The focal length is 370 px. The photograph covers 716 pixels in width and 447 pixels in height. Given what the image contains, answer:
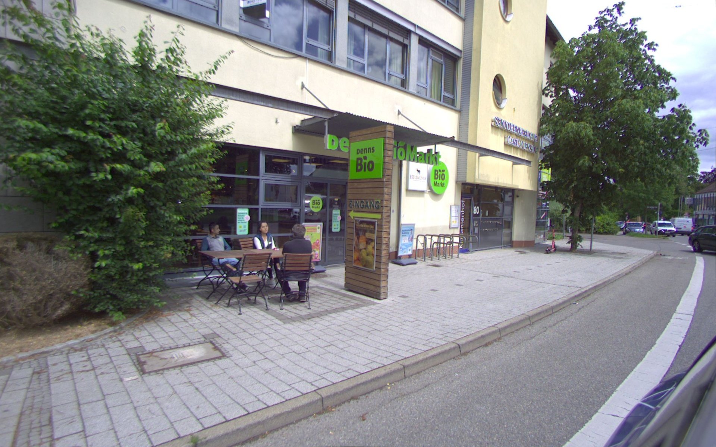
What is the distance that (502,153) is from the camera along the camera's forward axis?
13390mm

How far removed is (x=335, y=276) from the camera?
8.49 m

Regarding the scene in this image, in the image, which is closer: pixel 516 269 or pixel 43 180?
pixel 43 180

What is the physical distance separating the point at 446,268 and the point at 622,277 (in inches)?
191

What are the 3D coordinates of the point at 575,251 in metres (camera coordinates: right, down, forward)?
(10.05, 1.39, 16.73)

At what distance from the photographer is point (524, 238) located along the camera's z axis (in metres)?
18.8

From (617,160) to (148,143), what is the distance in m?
17.0

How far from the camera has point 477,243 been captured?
15291mm

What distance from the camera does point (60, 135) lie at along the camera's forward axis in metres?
4.17

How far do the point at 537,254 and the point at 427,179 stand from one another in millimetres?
6242

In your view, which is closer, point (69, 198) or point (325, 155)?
point (69, 198)

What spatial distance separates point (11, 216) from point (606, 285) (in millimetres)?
11676

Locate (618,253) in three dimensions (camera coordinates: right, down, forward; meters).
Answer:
(11.97, 1.50, 16.69)

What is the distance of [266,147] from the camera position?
339 inches

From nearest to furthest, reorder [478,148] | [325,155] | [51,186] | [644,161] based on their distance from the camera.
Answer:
[51,186], [325,155], [478,148], [644,161]

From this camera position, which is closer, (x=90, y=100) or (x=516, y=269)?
(x=90, y=100)

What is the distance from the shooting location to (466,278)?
28.9ft

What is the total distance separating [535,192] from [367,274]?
53.1 feet

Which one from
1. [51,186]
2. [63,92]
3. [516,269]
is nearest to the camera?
[63,92]

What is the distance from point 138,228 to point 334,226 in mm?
5786

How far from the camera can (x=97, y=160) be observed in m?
4.32

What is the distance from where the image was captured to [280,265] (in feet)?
19.4

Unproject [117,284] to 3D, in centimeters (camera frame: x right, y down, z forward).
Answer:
(-301, 80, 473)
